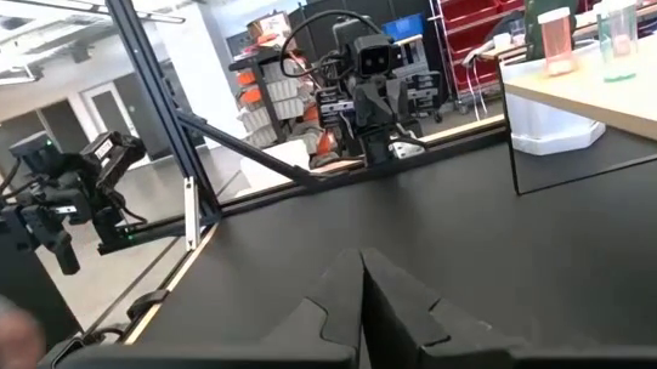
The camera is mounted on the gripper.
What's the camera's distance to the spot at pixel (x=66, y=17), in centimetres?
423.5 cm

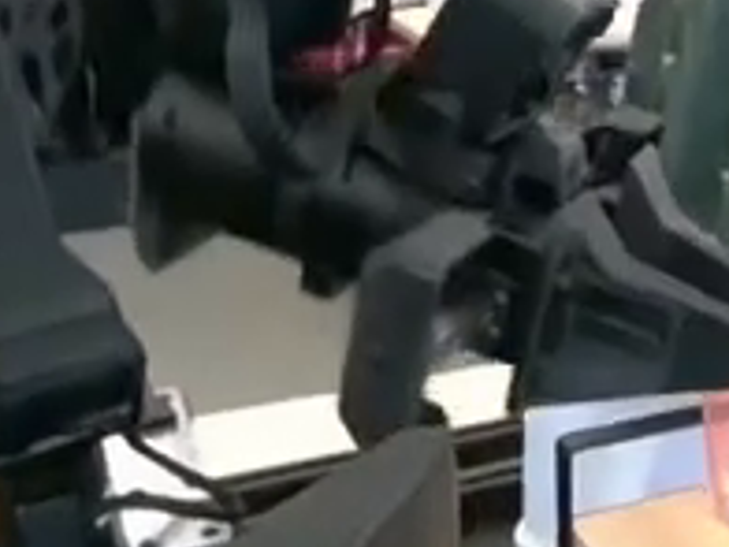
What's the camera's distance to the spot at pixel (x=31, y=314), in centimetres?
59.0 cm

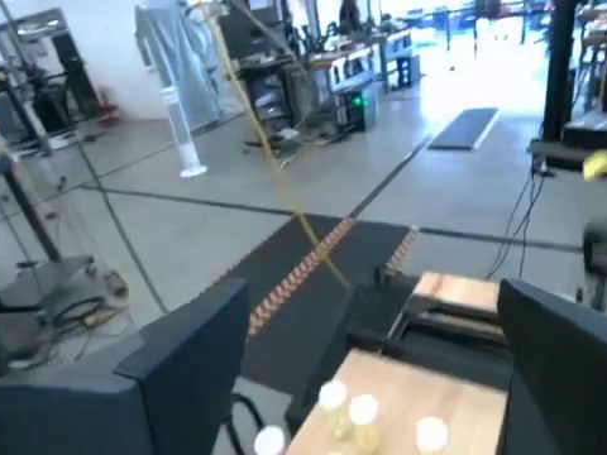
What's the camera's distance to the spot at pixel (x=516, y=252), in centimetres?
223.2 cm

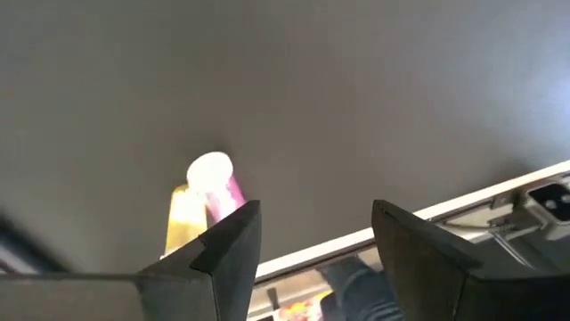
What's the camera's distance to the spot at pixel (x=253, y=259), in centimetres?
9.1 cm

